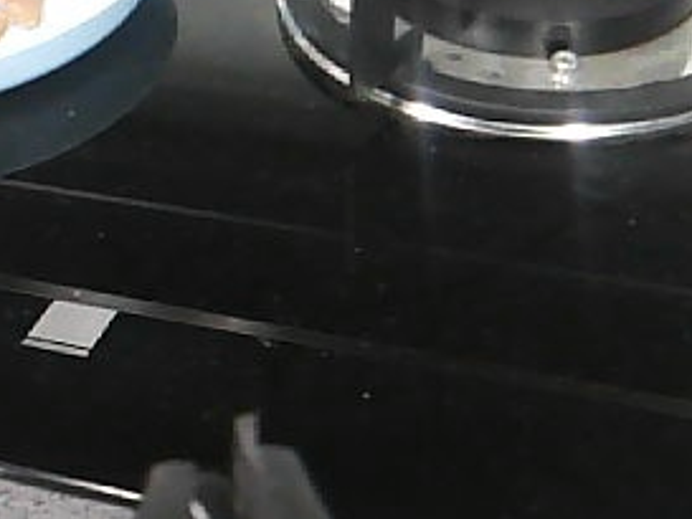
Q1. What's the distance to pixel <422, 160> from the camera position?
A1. Pixel <422, 160> is at a depth of 37.3 cm.

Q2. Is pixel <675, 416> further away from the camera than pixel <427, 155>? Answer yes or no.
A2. No

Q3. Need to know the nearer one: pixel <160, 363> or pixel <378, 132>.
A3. Depth-wise, of pixel <160, 363> and pixel <378, 132>, the nearer is pixel <160, 363>.

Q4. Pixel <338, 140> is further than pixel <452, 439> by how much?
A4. How much farther pixel <338, 140> is than pixel <452, 439> from the camera: 8.3 cm.

